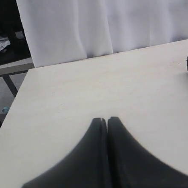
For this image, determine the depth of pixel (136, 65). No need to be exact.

It's roughly 59cm from the lens.

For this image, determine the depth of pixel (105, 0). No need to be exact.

It's roughly 60cm from the lens.

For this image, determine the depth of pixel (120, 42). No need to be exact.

It's roughly 68cm from the lens.

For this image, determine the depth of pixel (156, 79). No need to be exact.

It's roughly 51cm from the lens.

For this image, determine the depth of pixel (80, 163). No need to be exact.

It's roughly 7cm from the lens.

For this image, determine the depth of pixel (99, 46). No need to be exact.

It's roughly 68cm from the lens.

